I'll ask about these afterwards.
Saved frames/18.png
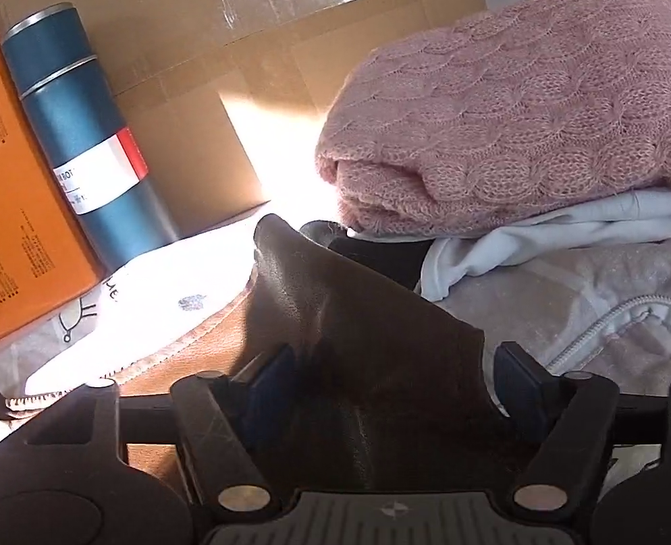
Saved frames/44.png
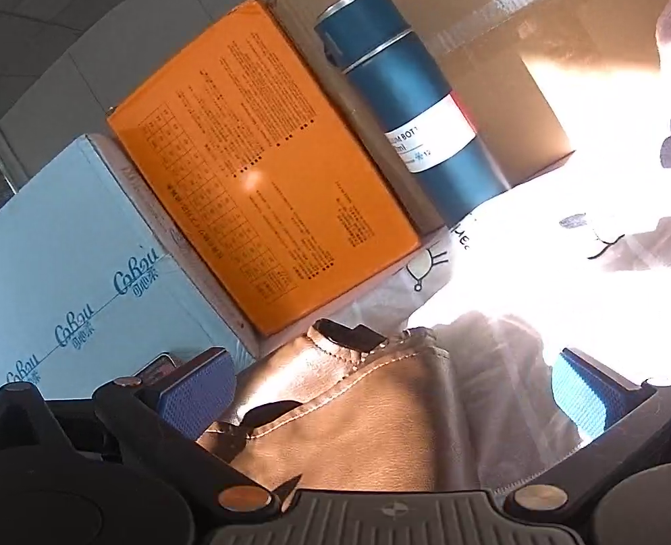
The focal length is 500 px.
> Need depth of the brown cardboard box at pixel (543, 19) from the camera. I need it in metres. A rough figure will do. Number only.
0.39
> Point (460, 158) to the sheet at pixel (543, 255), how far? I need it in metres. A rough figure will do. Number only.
0.13
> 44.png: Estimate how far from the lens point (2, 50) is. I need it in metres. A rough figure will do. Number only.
2.79
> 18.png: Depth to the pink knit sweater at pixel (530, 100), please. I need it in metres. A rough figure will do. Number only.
0.21
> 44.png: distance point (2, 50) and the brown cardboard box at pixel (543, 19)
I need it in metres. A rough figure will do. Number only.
3.80
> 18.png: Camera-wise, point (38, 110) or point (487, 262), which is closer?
point (487, 262)
